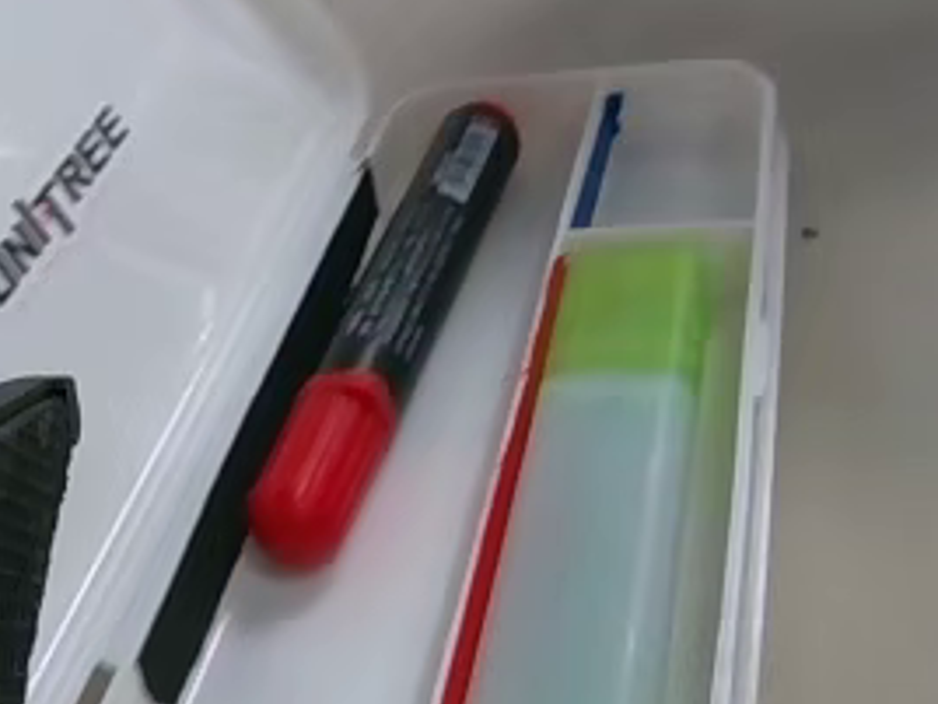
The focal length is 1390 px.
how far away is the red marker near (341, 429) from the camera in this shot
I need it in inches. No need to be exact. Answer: about 9 inches
